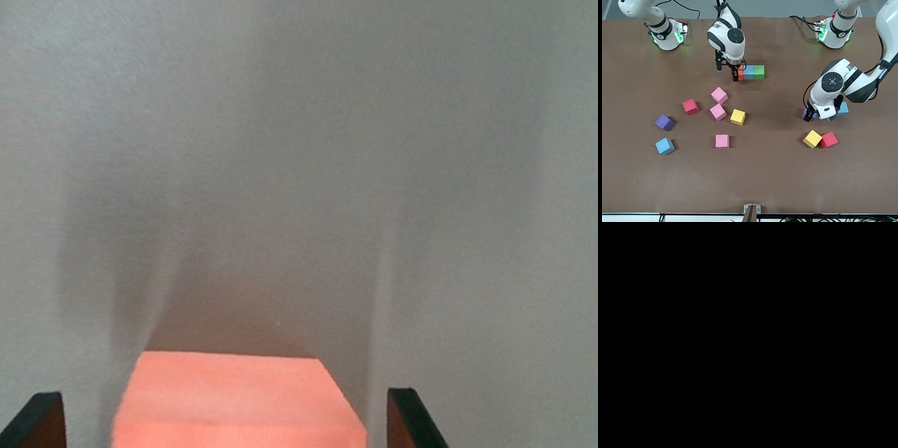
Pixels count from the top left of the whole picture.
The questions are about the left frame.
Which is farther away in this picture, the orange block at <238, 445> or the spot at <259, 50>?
spot at <259, 50>
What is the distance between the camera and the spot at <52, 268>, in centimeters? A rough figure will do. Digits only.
18
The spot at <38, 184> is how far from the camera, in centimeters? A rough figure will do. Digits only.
18
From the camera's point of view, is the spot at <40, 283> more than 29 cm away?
no
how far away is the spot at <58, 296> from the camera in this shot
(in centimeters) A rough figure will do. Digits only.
18
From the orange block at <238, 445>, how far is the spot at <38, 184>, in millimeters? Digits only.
108
